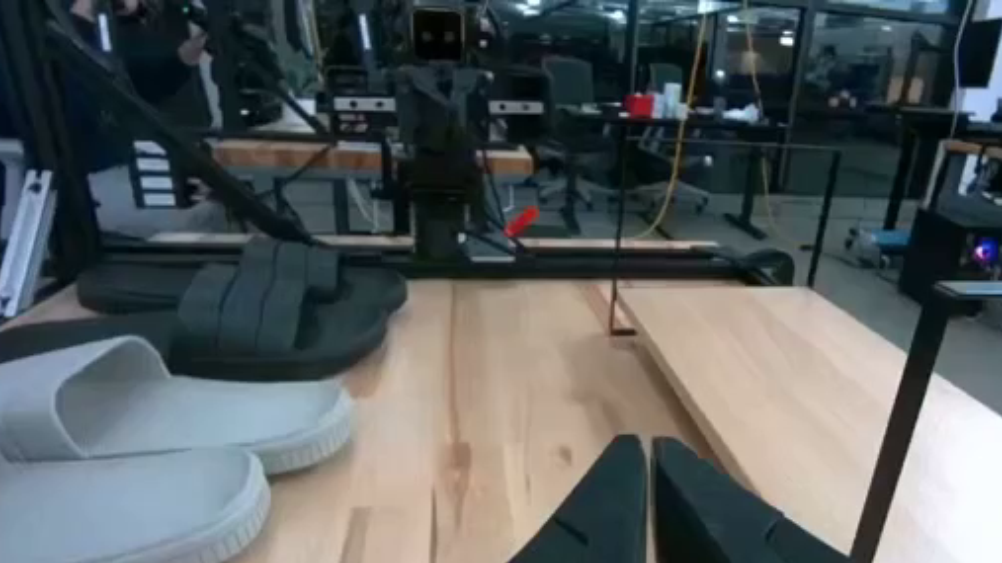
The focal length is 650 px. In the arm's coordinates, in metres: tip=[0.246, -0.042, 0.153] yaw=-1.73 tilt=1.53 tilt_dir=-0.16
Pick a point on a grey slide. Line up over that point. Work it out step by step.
Grey slide: at (85, 402)
Going straight down, the gripper lands: below the image
Error right in the image ≈ -0.287 m
Error up in the image ≈ 0.221 m
Image right, in the arm's axes = (cos(yaw), sin(yaw)) = (cos(-1.73), sin(-1.73)) = (-0.159, -0.987)
Image up, in the arm's axes = (-sin(yaw), cos(yaw)) = (0.987, -0.159)
Move = error right × image right + error up × image up = -0.287 × (-0.159, -0.987) + 0.221 × (0.987, -0.159) = (0.264, 0.248) m
Target = tip + move = (0.246, -0.042) + (0.264, 0.248) = (0.510, 0.206) m
Distance to move = √(0.264² + 0.248²) = 0.362 m
Lined up already (within 0.02 m)? 0.362 ≥ 0.02, so no
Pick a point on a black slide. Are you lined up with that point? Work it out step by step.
Black slide: at (275, 319)
Going straight down, the gripper lands: below the image
Error right in the image ≈ -0.241 m
Error up in the image ≈ 0.352 m
Image right, in the arm's axes = (cos(yaw), sin(yaw)) = (cos(-1.73), sin(-1.73)) = (-0.159, -0.987)
Image up, in the arm's axes = (-sin(yaw), cos(yaw)) = (0.987, -0.159)
Move = error right × image right + error up × image up = -0.241 × (-0.159, -0.987) + 0.352 × (0.987, -0.159) = (0.386, 0.182) m
Target = tip + move = (0.246, -0.042) + (0.386, 0.182) = (0.632, 0.140) m
Distance to move = √(0.386² + 0.182²) = 0.427 m
Lined up (within 0.02 m)? 0.427 ≥ 0.02, so no
